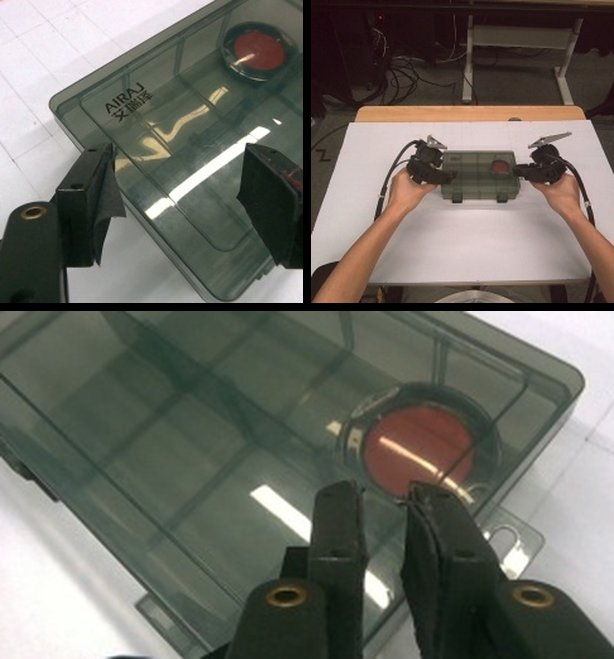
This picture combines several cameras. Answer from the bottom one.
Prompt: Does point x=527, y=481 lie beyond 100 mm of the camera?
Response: Yes

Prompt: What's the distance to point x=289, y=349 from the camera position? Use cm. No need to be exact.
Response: 23 cm

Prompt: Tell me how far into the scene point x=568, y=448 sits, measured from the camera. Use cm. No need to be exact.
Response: 18 cm

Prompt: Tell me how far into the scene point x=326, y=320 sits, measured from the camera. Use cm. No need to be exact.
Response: 22 cm

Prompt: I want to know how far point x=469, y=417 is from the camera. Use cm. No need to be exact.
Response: 18 cm

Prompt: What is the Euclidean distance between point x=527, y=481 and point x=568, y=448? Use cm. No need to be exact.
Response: 2 cm

